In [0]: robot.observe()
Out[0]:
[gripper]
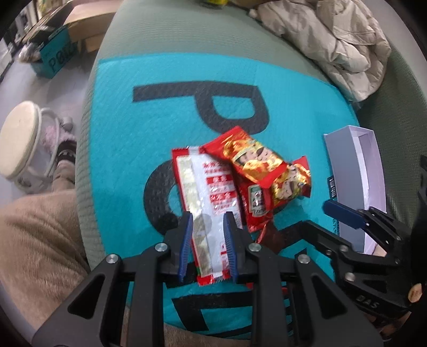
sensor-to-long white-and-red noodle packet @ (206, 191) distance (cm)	15
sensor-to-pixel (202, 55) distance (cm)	20
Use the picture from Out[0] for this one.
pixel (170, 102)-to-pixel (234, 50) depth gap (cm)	6
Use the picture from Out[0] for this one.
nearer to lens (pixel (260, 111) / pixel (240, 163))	pixel (240, 163)
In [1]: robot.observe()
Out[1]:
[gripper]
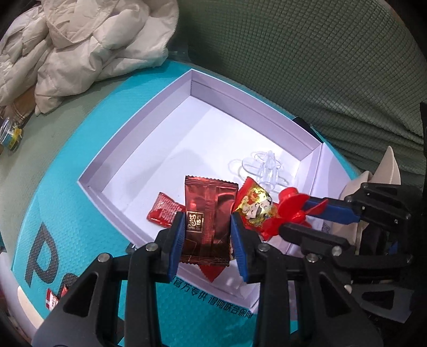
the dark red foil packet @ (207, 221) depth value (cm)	11
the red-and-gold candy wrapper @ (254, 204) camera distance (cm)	18
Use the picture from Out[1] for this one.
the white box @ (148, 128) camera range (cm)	21
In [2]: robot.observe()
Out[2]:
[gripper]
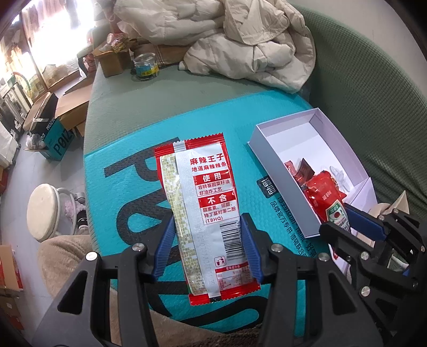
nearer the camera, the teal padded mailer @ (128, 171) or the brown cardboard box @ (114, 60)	teal padded mailer
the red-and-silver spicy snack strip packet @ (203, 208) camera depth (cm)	12
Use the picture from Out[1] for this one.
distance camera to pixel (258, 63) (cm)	25
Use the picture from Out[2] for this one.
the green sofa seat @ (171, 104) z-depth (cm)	39
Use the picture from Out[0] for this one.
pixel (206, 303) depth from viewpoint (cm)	13
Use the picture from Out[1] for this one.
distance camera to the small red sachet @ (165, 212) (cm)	18
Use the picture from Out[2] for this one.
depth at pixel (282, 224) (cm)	25
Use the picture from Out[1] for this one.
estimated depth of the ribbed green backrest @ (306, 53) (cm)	18
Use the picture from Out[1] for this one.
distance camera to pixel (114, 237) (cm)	17
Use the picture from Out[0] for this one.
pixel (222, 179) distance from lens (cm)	16
